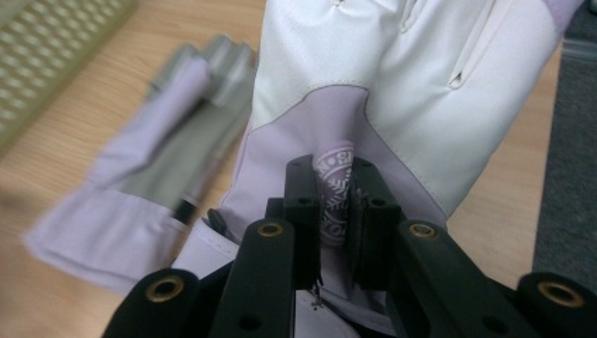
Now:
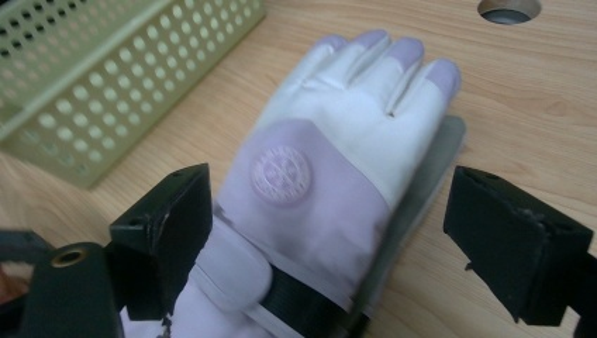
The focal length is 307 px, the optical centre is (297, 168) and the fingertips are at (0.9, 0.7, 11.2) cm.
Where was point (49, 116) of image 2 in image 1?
out of view
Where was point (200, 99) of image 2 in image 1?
[81, 81]
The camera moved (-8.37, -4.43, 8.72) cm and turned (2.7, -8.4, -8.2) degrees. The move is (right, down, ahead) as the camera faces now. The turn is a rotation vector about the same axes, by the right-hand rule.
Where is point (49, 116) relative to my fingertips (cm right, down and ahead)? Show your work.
In image 1: out of view, so can't triangulate
Depth by eye: about 21.6 cm
Right of the camera: about -17.6 cm
Down from the camera: about -3.7 cm
Offset = (right, down, depth) - fingertips = (-17.6, -3.7, 21.6) - (0.9, 0.7, 11.2) = (-18.5, -4.4, 10.4) cm
Would closing now pinch that exact spot? no
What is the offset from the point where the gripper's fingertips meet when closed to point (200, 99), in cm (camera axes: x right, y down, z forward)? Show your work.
In image 1: (81, 81)
Lens distortion: small
Without the rotation = (81, 81) rotated by (-2.7, 8.4, 8.2) degrees = (156, 79)
Shift in x = 156 - 200 = -44 px
Pixels from centre = 156 - 297 = -141 px
Depth = (focal length * move right - pixels from centre * move ahead) / shift = (307 * (-8.37) - (-141) * 8.72) / (-44) = (-2569.59 - (-1229.52)) / (-44) = -1340.07 / (-44) = 30.5 cm
Right of the camera = (x - centre x) * depth / focal length = (200 - 297) * 30.5 / 307 = -9.6 cm
Down from the camera = (y - centre y) * depth / focal length = (99 - 168) * 30.5 / 307 = -6.9 cm
Offset = (right, down, depth) - fingertips = (-9.6, -6.9, 30.5) - (0.9, 0.7, 11.2) = (-10.5, -7.6, 19.3) cm
Would closing now pinch that exact spot? no
